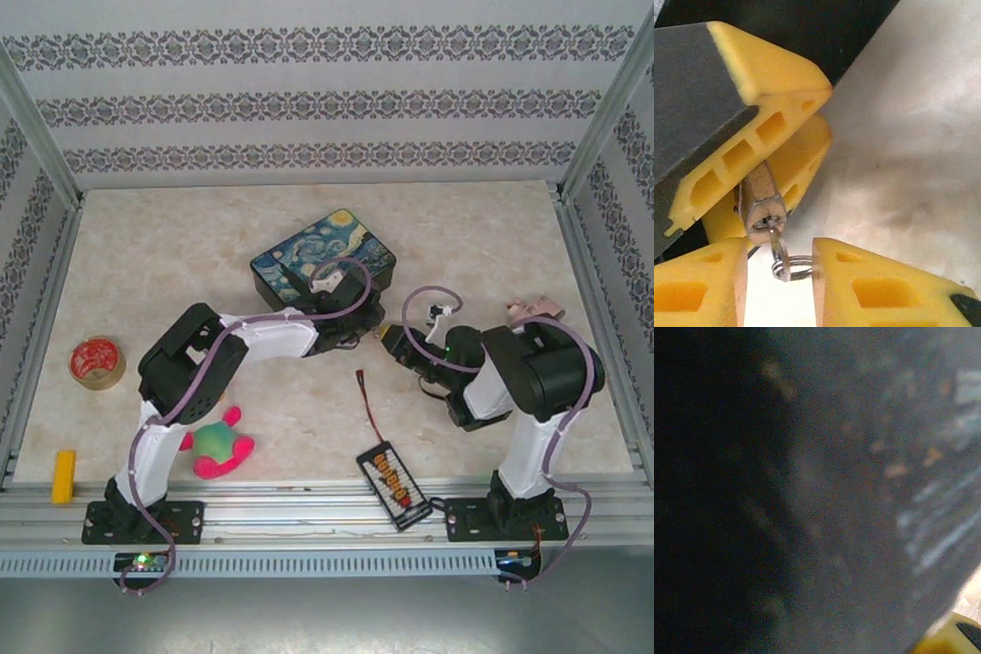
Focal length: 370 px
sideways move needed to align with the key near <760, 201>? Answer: left: 0.2 inches
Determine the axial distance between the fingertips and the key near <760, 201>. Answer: about 0.5 inches
